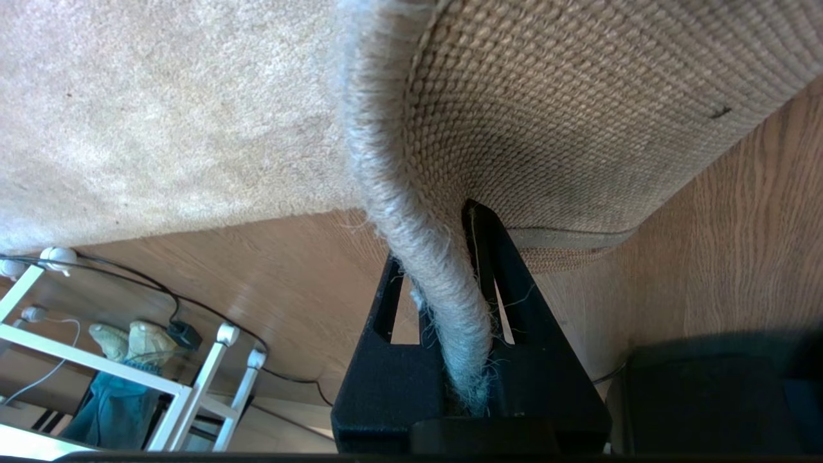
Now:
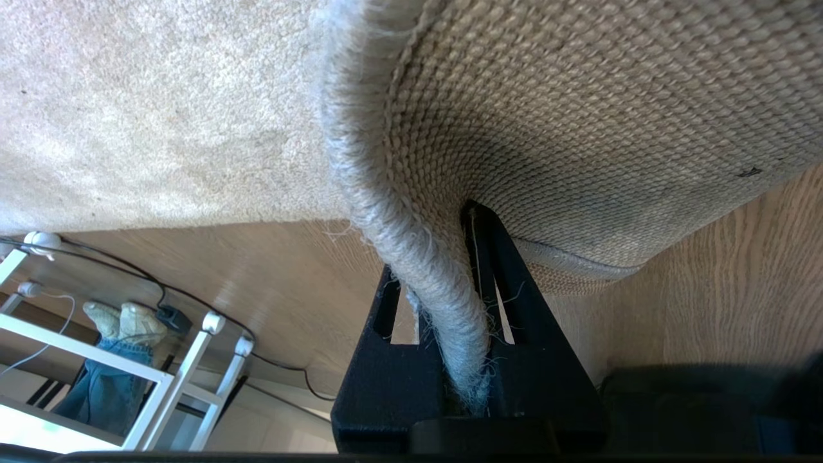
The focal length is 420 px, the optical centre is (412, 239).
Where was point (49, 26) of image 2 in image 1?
[109, 24]
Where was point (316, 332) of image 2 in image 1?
[332, 336]
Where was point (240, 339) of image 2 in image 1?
[252, 352]
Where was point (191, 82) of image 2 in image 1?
[241, 72]
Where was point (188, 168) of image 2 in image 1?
[224, 164]
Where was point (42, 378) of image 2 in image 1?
[41, 409]
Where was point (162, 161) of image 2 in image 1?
[199, 158]
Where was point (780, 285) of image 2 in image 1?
[796, 240]
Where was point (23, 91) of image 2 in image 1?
[68, 94]
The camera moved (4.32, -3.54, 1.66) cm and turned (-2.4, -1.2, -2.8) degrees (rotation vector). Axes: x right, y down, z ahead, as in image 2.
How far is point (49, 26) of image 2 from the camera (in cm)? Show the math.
In image 1: (109, 24)
Lens distortion: small
Corrected for the turn = (109, 24) rotated by (2.4, 1.2, 2.8) degrees = (127, -10)
Shift in x = 127 - 49 = 78 px
Pixels from centre = 127 - 412 = -285 px
Depth = (focal length · move right - pixels from centre · move ahead) / shift = (420 · 4.32 - (-285) · 1.66) / 78 = (1814.4 - (-473.1)) / 78 = 2287.5 / 78 = 29.3 cm
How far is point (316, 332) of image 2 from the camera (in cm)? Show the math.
In image 1: (332, 336)
Lens distortion: small
Corrected for the turn = (332, 336) rotated by (2.4, 1.2, 2.8) degrees = (338, 314)
Shift in x = 338 - 316 = 22 px
Pixels from centre = 338 - 412 = -74 px
Depth = (focal length · move right - pixels from centre · move ahead) / shift = (420 · 4.32 - (-74) · 1.66) / 22 = (1814.4 - (-122.84)) / 22 = 1937.24 / 22 = 88.1 cm
